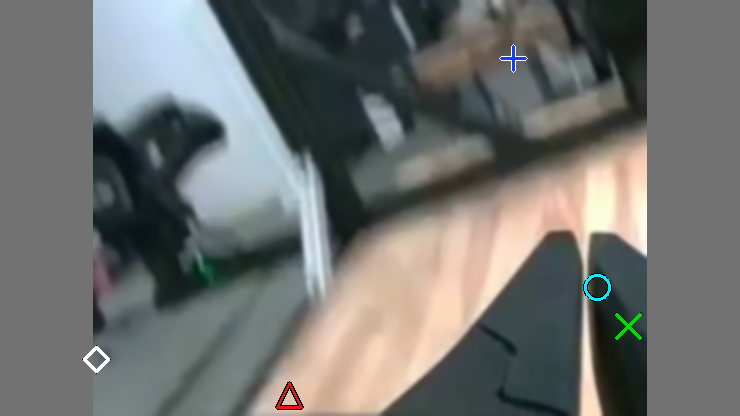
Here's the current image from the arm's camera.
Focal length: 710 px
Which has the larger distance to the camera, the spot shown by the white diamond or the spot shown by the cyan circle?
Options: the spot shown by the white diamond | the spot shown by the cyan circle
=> the spot shown by the white diamond
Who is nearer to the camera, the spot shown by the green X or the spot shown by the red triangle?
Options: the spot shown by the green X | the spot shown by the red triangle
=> the spot shown by the green X
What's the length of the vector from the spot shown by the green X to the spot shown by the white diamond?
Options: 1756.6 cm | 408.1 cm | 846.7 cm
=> 408.1 cm
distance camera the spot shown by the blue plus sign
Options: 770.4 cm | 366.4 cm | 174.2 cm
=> 174.2 cm
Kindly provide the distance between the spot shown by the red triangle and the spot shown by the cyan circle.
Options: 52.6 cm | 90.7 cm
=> 52.6 cm
